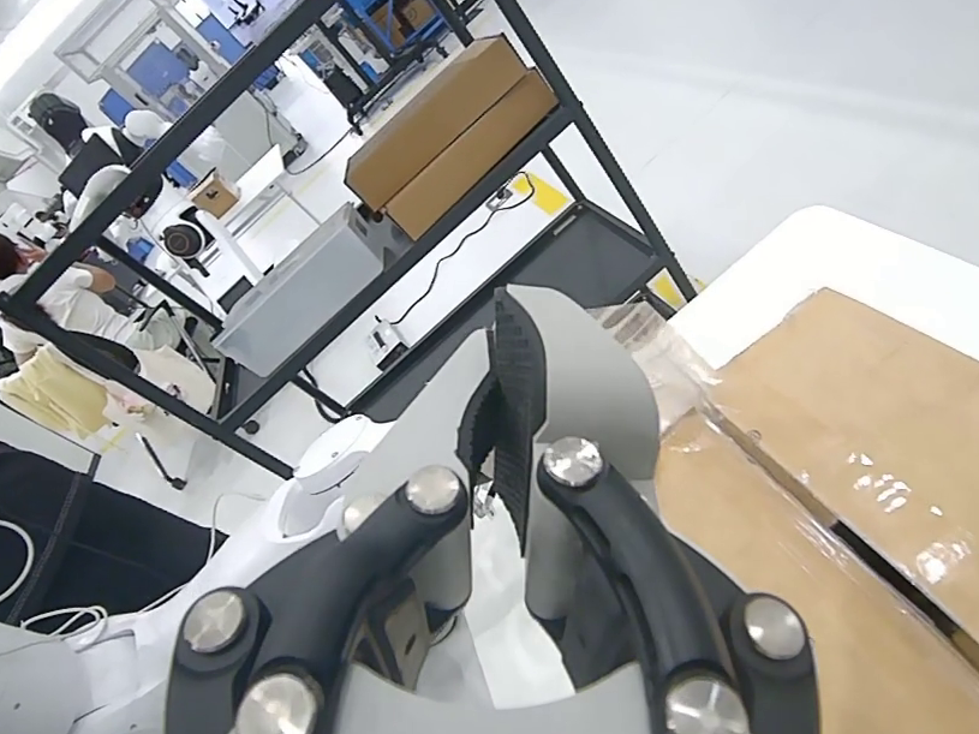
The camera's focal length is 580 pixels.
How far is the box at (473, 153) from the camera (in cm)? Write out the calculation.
Actual size ≈ 29.2 cm
Endpoints: (398, 225), (547, 85)
Apparent size = √((547 − 398)² + (225 − 85)²) = 204 px
Distance = focal length × actual size ÷ apparent size = 580 × 29.2 ÷ 204 = 83.0 cm
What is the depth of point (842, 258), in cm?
55.4
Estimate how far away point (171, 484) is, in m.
2.049
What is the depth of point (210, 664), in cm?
6.4
